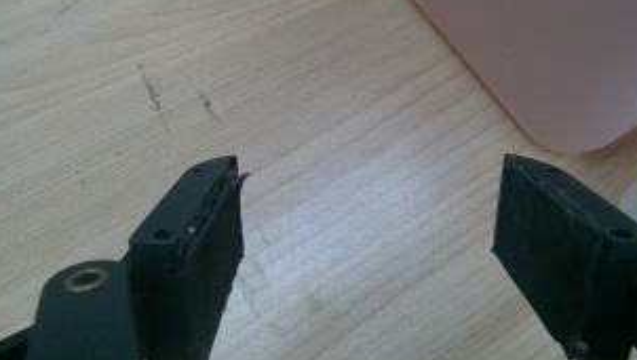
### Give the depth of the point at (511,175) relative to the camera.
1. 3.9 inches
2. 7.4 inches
1

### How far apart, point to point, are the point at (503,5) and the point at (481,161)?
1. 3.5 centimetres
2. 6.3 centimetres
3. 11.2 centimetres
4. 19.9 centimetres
2

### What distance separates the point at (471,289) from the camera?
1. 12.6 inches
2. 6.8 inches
2

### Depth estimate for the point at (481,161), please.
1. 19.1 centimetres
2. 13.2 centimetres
1

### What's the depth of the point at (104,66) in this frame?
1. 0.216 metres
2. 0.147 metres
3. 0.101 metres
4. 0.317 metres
1

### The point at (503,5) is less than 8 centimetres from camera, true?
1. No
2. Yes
1

